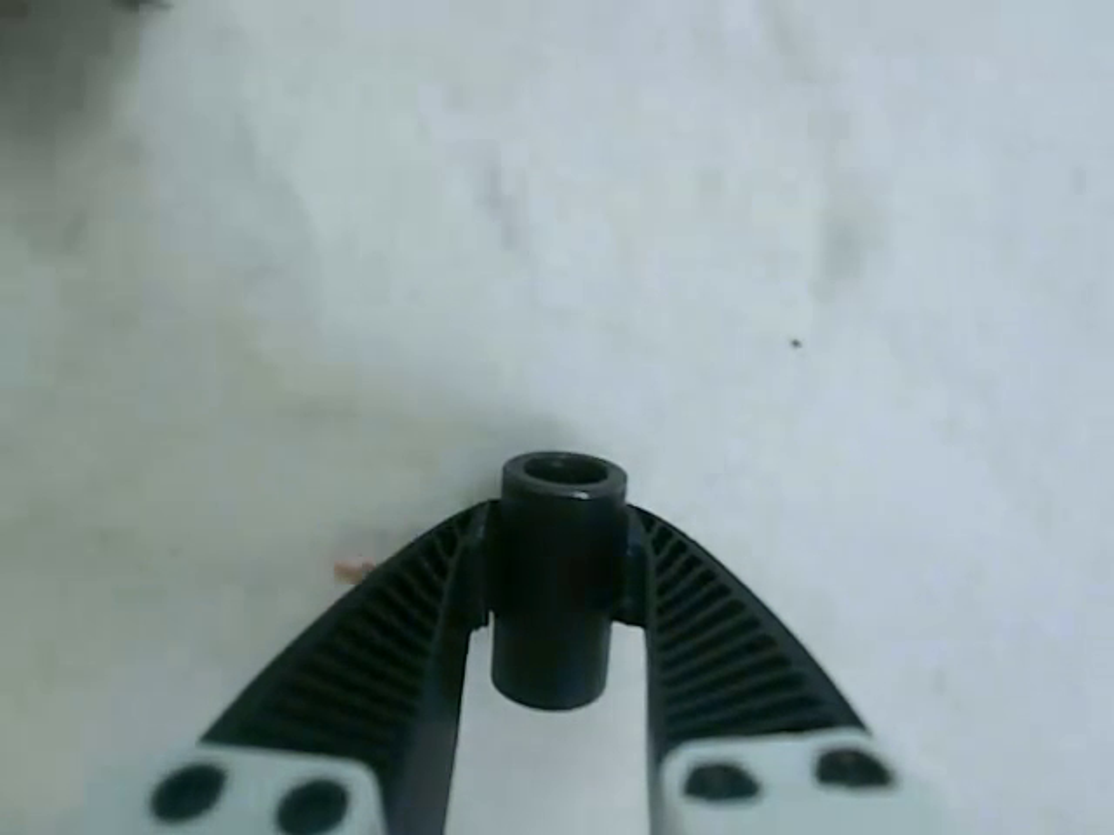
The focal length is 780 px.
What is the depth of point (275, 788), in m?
0.074
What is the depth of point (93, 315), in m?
0.133
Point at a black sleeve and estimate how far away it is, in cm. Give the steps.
Position in the image: (557, 583)
Edges: (558, 711), (571, 454)
Size in pixels = √((571 - 558)² + (711 - 454)²) = 257 px
Physical size ≈ 4.2 cm
Depth = focal length · physical size / size in pixels = 780 · 4.2 / 257 = 12.7 cm
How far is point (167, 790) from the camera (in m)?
0.074
